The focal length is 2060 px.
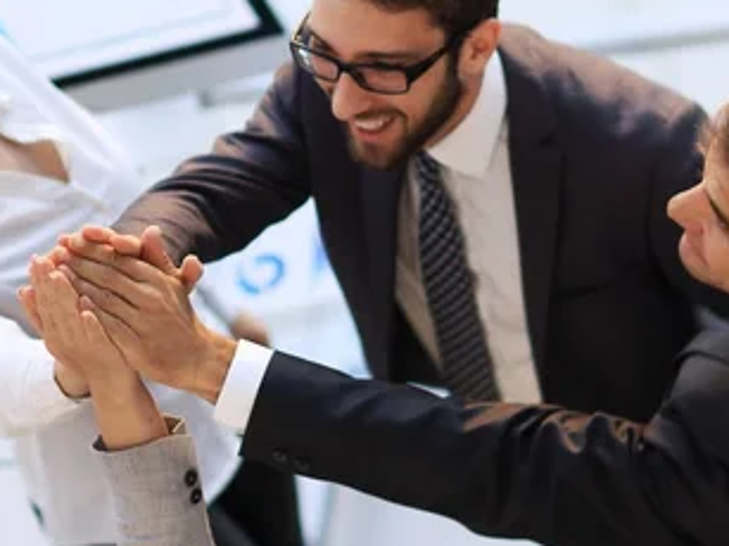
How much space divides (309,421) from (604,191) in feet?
1.52

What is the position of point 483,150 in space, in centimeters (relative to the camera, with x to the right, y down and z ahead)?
(13, -14, 233)

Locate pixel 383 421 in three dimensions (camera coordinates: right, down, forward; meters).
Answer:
(0.02, 0.15, 2.07)

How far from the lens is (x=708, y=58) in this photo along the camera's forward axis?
382cm

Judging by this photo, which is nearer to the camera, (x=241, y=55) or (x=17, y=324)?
(x=17, y=324)

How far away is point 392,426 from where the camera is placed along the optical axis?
2.07m

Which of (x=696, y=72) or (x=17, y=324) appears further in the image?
(x=696, y=72)

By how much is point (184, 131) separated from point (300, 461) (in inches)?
66.9

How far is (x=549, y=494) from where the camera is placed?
2.07m

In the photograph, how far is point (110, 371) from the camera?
2.02 metres

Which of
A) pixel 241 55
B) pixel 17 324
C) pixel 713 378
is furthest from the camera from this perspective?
pixel 241 55

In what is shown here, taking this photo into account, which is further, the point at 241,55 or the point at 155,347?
the point at 241,55

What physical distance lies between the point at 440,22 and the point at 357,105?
13 cm

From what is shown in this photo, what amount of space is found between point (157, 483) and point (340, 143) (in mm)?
586

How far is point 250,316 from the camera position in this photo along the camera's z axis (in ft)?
10.3

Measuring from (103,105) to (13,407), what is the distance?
1.17m

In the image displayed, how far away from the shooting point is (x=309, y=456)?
2094 mm

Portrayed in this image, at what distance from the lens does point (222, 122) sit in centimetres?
383

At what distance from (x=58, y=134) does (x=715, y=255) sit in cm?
95

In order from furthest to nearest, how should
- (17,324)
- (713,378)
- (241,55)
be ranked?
(241,55)
(17,324)
(713,378)

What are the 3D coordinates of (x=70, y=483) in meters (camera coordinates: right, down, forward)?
(-0.36, 0.26, 2.51)

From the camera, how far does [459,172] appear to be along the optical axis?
2.37m

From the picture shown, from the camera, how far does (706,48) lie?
384 centimetres
